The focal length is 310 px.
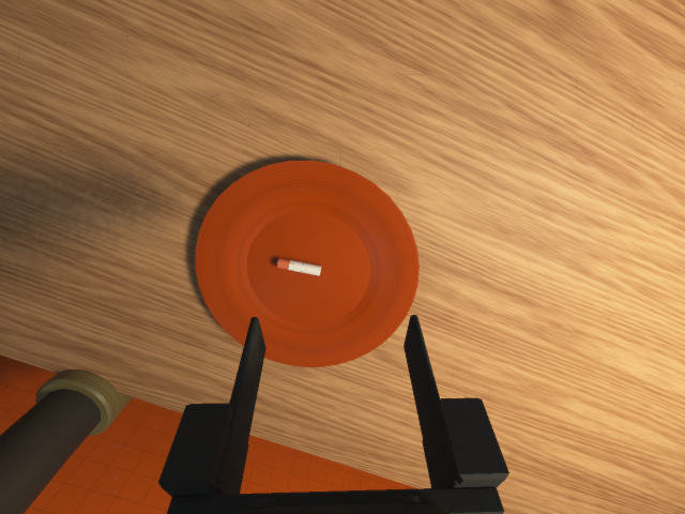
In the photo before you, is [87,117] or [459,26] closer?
[459,26]

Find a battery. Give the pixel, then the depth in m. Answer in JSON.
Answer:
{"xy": [299, 267], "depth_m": 0.314}

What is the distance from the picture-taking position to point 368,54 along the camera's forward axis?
0.859 ft

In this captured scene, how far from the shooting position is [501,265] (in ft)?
1.071

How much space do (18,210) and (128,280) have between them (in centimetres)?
12.0

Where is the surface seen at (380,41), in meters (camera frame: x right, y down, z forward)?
(0.031, -0.179, 0.259)

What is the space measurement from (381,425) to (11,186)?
0.482 metres

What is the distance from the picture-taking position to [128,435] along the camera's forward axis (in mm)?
593

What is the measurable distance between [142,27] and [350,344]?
13.63 inches

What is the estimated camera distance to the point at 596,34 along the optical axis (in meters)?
0.255

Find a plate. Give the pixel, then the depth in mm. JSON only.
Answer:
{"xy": [313, 232], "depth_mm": 312}

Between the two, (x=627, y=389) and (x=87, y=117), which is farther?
(x=627, y=389)

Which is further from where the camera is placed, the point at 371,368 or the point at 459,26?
the point at 371,368

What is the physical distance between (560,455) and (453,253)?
1.116 feet

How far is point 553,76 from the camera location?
0.266m

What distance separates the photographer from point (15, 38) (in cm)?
26.1

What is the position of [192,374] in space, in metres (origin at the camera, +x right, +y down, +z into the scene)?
(-0.183, 0.143, 0.380)

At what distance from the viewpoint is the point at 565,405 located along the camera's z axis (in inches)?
15.39

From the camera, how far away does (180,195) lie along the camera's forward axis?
0.305 meters
